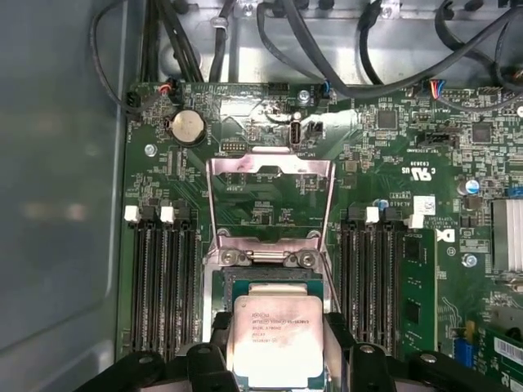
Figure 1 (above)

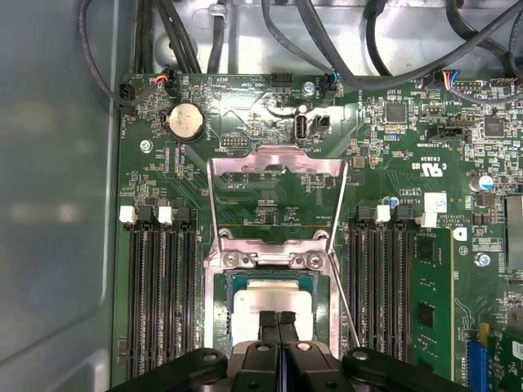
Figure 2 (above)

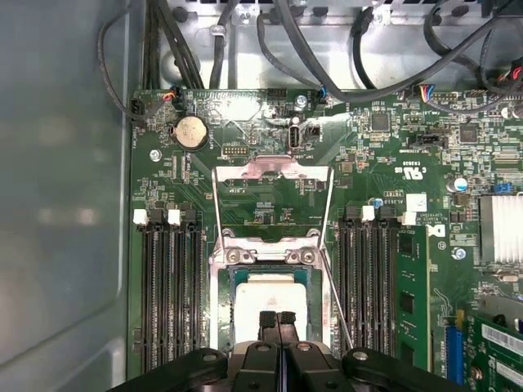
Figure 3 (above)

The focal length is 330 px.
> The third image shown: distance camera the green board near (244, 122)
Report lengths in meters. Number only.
0.211
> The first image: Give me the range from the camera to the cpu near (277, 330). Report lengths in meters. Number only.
0.156
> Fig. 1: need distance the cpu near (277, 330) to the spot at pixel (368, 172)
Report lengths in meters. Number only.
0.107
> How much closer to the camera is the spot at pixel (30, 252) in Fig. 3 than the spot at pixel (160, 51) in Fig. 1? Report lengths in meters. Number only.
0.100
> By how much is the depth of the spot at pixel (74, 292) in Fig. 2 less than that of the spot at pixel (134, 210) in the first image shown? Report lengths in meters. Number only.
0.031
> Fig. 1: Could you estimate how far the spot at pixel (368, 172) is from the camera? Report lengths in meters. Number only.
0.198
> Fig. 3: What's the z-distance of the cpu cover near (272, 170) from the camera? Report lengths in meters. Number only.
0.205
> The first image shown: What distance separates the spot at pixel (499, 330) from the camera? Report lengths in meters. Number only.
0.162
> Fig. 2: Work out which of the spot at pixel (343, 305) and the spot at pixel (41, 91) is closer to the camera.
spot at pixel (41, 91)
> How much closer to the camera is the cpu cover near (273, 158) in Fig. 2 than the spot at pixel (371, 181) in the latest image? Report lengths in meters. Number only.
0.029
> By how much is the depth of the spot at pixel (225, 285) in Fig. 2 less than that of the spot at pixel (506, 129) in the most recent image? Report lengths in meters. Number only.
0.028
